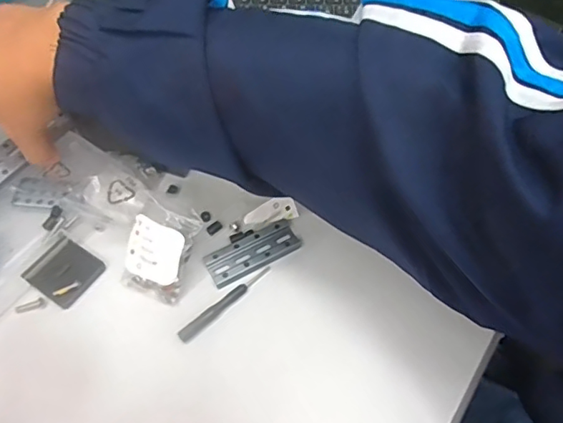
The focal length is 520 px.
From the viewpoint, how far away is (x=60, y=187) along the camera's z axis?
396 mm

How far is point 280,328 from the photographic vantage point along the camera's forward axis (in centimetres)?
34.2

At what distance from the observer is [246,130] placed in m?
0.26

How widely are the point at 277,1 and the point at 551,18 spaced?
0.903 feet

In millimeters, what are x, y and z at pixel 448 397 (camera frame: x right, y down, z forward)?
(100, 111, 309)

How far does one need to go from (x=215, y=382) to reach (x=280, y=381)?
0.128 ft

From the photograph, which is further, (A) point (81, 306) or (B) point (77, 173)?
(B) point (77, 173)

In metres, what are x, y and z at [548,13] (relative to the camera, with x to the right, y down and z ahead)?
(0.270, -0.200, 0.498)

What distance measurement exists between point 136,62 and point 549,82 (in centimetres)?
19.0

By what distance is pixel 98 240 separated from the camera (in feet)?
1.24

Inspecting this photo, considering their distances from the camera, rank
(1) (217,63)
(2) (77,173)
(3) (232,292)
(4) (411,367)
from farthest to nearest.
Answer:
(2) (77,173) → (3) (232,292) → (4) (411,367) → (1) (217,63)

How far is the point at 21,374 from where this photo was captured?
0.33m

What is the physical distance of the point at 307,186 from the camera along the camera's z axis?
0.906 feet

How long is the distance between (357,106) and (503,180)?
70mm

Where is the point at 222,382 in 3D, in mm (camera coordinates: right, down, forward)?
(-35, 104, 325)

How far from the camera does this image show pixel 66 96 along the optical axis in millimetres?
285

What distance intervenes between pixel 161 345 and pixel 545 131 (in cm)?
25.9

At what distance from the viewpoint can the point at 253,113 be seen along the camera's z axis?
25.3cm

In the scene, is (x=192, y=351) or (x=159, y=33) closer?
(x=159, y=33)

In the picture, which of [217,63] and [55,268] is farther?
[55,268]

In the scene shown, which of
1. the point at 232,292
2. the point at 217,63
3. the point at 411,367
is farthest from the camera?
the point at 232,292

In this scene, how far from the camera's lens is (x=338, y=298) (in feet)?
1.14

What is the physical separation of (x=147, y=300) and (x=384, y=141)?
210 mm
